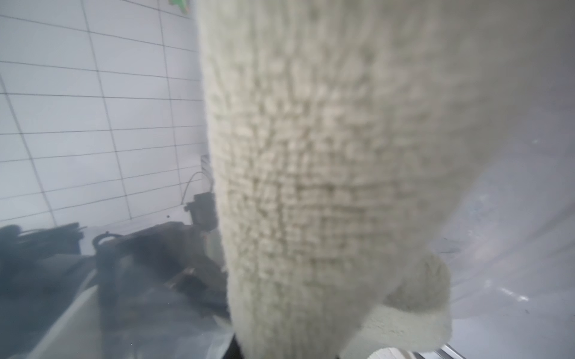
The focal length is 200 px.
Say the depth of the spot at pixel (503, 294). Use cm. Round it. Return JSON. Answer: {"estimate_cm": 19}
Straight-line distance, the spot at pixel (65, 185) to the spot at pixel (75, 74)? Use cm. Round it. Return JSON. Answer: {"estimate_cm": 28}
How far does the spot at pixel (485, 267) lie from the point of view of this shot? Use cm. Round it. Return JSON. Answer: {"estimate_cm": 20}
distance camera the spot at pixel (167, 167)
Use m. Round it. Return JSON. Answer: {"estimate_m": 0.73}
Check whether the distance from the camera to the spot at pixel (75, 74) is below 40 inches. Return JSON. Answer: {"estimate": true}
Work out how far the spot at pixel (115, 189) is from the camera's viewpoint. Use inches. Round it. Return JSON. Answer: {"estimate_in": 25}
